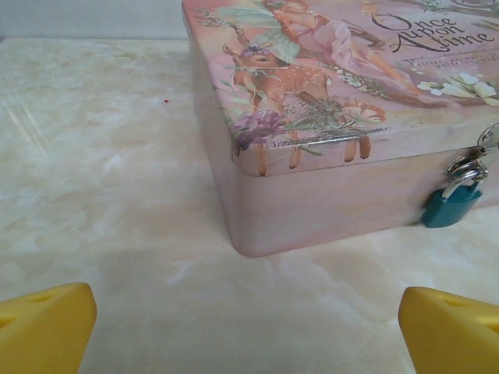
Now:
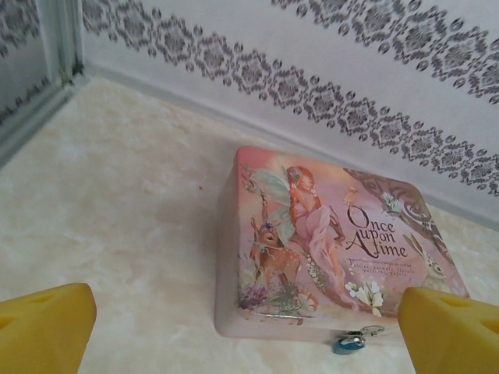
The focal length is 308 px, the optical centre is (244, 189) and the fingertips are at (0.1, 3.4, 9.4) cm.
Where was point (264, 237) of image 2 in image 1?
[251, 60]
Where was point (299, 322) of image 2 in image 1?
[364, 150]
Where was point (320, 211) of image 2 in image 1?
[330, 26]
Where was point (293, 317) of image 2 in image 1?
[349, 138]
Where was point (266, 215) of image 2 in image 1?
[246, 40]
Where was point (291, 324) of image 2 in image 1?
[351, 160]
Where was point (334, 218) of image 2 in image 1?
[357, 28]
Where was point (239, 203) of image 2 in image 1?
[199, 39]
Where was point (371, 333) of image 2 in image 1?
[497, 144]
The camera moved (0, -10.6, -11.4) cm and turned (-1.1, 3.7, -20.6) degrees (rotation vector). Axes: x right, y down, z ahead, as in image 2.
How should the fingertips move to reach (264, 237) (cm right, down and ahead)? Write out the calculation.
In image 1: (251, 60)
Lens distortion: small
Corrected for the turn = (251, 60) rotated by (1.1, -3.7, 20.6) degrees = (278, 61)
Shift in y = 61 - 237 = -176 px
Pixels from centre = 61 - 189 = -128 px
Depth = (focal length * move down - pixels from centre * move ahead) / shift = (308 * (-10.6) - (-128) * (-11.4)) / (-176) = (-3264.8 - 1459.2) / (-176) = -4724 / (-176) = 26.8 cm
Right of the camera = (x - centre x) * depth / focal length = (264 - 244) * 26.8 / 308 = 1.7 cm
Down from the camera = (y - centre y) * depth / focal length = (237 - 189) * 26.8 / 308 = 4.2 cm
From the fingertips = (right, down, depth) - fingertips = (1.7, 4.2, 26.8) - (0.1, 3.4, 9.4) = (1.6, 0.8, 17.4) cm
Between the fingers? no
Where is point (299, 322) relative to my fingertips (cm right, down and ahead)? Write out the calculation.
In image 1: (364, 150)
Lens distortion: small
Corrected for the turn = (364, 150) rotated by (1.1, -3.7, 20.6) degrees = (349, 185)
Shift in y = 185 - 322 = -137 px
Pixels from centre = 185 - 189 = -4 px
Depth = (focal length * move down - pixels from centre * move ahead) / shift = (308 * (-10.6) - (-4) * (-11.4)) / (-137) = (-3264.8 - 45.6) / (-137) = -3310.4 / (-137) = 24.2 cm
Right of the camera ≈ 4.4 cm
Down from the camera ≈ 10.6 cm
From the fingertips = (right, down, depth) - fingertips = (4.4, 10.6, 24.2) - (0.1, 3.4, 9.4) = (4.3, 7.2, 14.8) cm
Between the fingers? no
